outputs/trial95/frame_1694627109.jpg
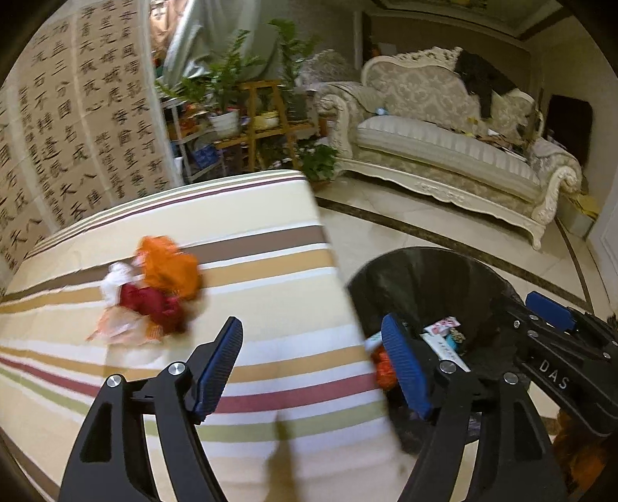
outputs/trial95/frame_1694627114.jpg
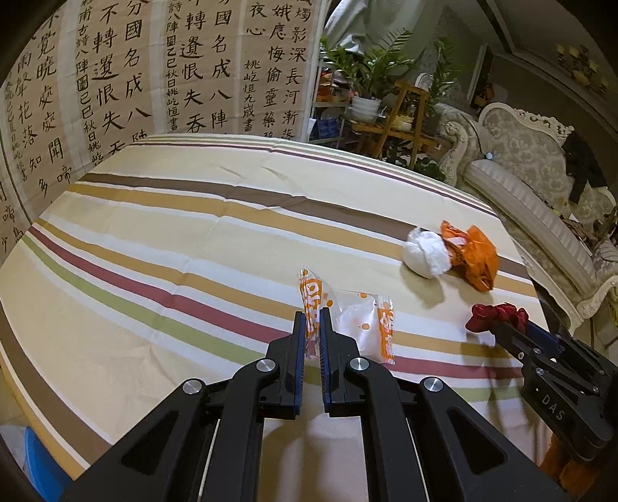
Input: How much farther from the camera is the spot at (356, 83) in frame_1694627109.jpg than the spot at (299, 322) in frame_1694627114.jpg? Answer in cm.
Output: 187 cm
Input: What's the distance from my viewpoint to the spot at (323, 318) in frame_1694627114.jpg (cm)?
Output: 11 cm
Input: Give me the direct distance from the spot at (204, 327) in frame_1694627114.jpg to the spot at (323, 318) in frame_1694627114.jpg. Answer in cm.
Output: 9 cm
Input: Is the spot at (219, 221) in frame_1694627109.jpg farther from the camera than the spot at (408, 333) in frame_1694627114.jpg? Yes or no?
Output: yes
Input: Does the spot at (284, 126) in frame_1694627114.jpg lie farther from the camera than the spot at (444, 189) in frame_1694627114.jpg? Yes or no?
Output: yes
